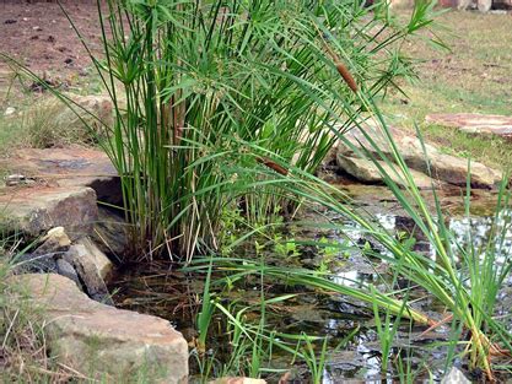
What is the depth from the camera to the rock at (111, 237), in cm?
426.2
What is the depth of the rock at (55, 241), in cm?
362.3
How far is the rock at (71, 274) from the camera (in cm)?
354.9
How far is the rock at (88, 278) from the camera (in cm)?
361.7
